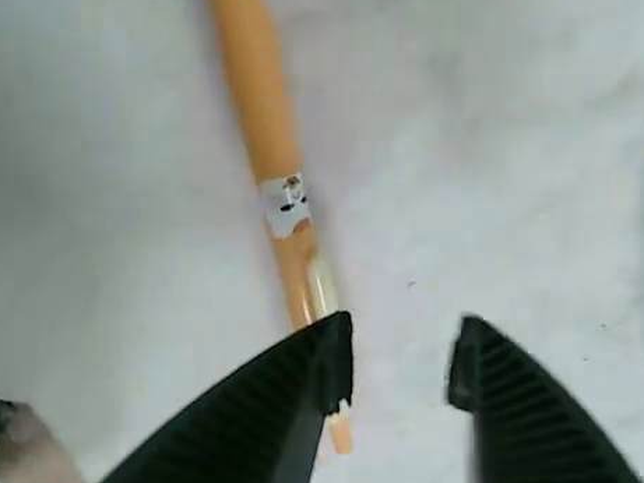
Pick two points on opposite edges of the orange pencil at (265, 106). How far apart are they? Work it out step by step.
True size ~ 1.1 cm
Opposite edges: (238, 113), (288, 101)
Size in pixels = sqrt((288 - 238)**2 + (113 - 101)**2) = 51 px
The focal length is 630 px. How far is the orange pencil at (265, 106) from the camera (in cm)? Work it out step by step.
Distance from the camera = focal length * true size / size in pixels = 630 * 1.1 / 51 = 13.6 cm
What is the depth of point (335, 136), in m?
0.144
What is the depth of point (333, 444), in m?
0.172
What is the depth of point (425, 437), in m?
0.173
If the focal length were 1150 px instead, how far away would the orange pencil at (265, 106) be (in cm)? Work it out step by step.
Distance from the camera = focal length * true size / size in pixels = 1150 * 1.1 / 51 = 24.8 cm
